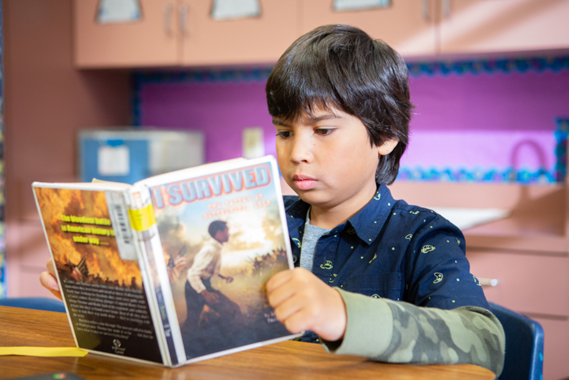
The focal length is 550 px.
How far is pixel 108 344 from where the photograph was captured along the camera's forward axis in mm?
643

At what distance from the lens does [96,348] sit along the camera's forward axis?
66 cm

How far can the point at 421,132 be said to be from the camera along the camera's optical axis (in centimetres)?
226

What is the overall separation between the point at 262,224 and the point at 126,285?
159 millimetres

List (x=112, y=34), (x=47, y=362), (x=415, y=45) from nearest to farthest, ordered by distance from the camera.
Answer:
(x=47, y=362), (x=415, y=45), (x=112, y=34)

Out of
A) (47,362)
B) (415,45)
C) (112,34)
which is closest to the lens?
(47,362)

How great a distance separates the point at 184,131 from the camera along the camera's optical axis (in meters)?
2.46

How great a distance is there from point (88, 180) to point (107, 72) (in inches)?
22.1

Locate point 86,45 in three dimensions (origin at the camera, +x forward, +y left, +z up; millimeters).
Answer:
(2393, 857, 625)

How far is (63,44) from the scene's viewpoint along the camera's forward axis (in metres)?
2.37

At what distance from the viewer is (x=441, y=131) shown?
2.23 m

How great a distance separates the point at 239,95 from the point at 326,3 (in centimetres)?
69

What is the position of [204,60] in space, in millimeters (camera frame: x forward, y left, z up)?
(2219, 324, 518)

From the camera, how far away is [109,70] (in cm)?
259

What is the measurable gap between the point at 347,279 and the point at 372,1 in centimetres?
136

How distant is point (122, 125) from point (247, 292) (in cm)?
231

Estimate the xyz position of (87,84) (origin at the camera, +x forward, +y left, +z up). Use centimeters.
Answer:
(251, 90, 48)

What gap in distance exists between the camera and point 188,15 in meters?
2.22

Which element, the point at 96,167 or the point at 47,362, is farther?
the point at 96,167

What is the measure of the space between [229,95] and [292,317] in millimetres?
2088

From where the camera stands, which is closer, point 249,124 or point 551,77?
point 551,77

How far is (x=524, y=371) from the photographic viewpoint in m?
0.79

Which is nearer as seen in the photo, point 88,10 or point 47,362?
point 47,362
